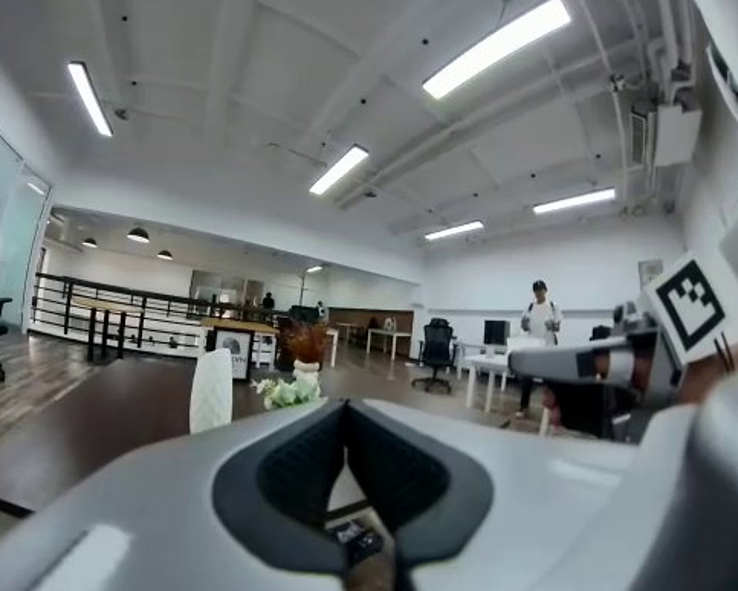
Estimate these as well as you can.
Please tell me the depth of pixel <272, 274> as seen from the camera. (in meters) about 5.05 meters
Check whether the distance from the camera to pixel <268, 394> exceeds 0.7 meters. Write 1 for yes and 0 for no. 0
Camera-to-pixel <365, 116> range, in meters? about 2.52 meters
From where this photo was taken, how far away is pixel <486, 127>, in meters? about 2.29 meters
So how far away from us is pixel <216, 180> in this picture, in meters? about 3.03 meters
